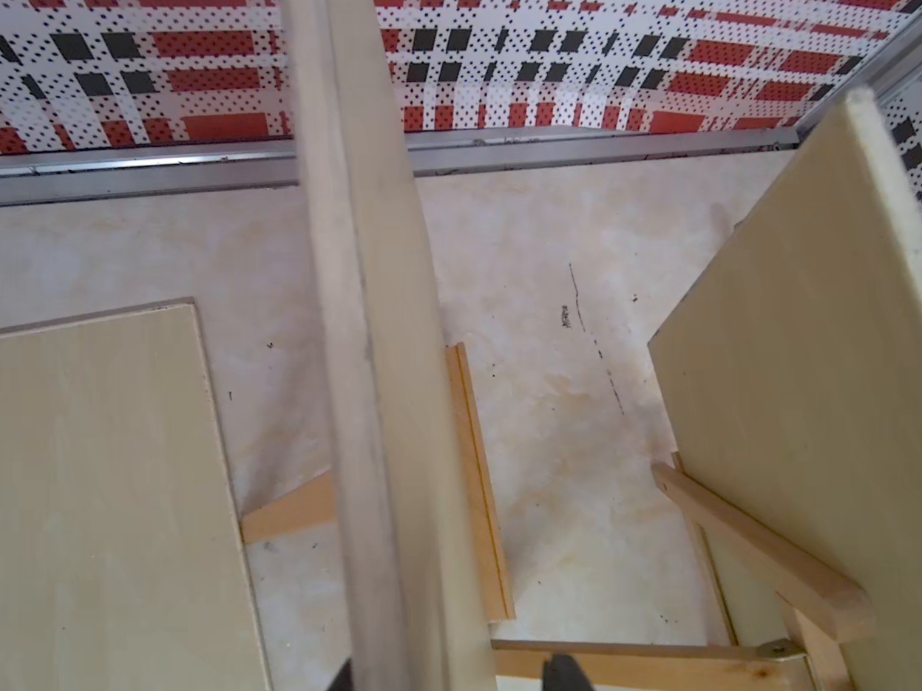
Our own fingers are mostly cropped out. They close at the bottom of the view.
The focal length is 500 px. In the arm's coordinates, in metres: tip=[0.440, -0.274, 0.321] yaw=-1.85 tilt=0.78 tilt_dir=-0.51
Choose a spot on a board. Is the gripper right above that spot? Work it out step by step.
Board: pixel (829, 403)
Where the gripper would land: (367, 591)
Error right in the picture ≈ 0.145 m
Error up in the picture ≈ 0.072 m
Picture right, in the arm's axes = (cos(yaw), sin(yaw)) = (cos(-1.85), sin(-1.85)) = (-0.276, -0.961)
Picture up, in the arm's axes = (-sin(yaw), cos(yaw)) = (0.961, -0.276)
Move = error right × picture right + error up × picture up = 0.145 × (-0.276, -0.961) + 0.072 × (0.961, -0.276) = (0.029, -0.159) m
Target = tip + move = (0.440, -0.274) + (0.029, -0.159) = (0.469, -0.433) m
Length of the move = √(0.029² + (-0.159)²) = 0.162 m
Lined up (within 0.02 m)? 0.162 ≥ 0.02, so no
